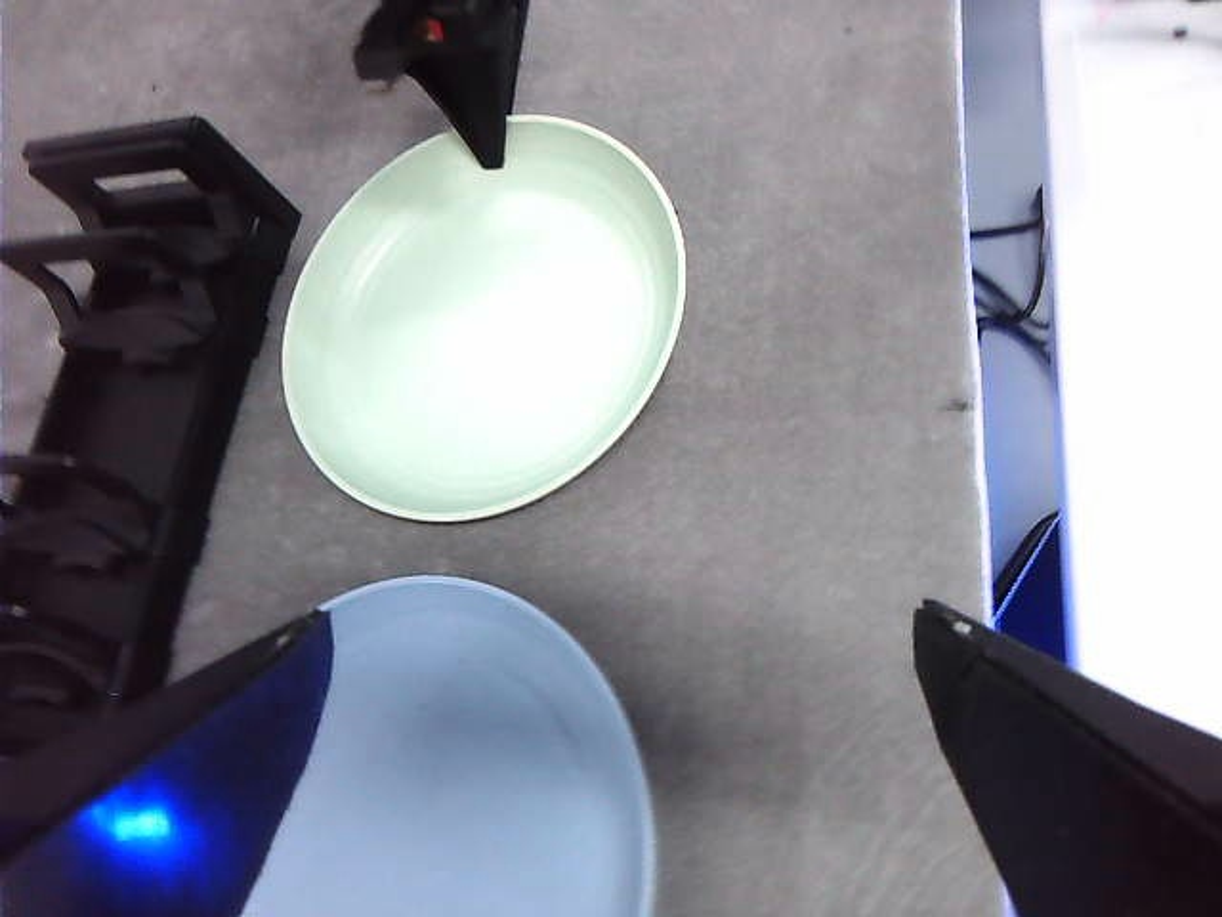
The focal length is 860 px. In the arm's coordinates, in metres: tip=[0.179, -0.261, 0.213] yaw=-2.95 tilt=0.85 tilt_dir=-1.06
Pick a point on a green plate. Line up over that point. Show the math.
Green plate: at (485, 319)
Spot straight below the gripper: (825, 765)
Gap right in the picture ≈ -0.140 m
Gap up in the picture ≈ 0.208 m
Picture right, in the arm's axes = (cos(yaw), sin(yaw)) = (cos(-2.95), sin(-2.95)) = (-0.982, -0.190)
Picture up, in the arm's axes = (-sin(yaw), cos(yaw)) = (0.190, -0.982)
Move = gap right × picture right + gap up × picture up = -0.140 × (-0.982, -0.190) + 0.208 × (0.190, -0.982) = (0.177, -0.178) m
New position = tip + move = (0.179, -0.261) + (0.177, -0.178) = (0.356, -0.439) m
Distance to move = √(0.177² + (-0.178)²) = 0.251 m
Lined up already (within 0.02 m)? 0.251 ≥ 0.02, so no
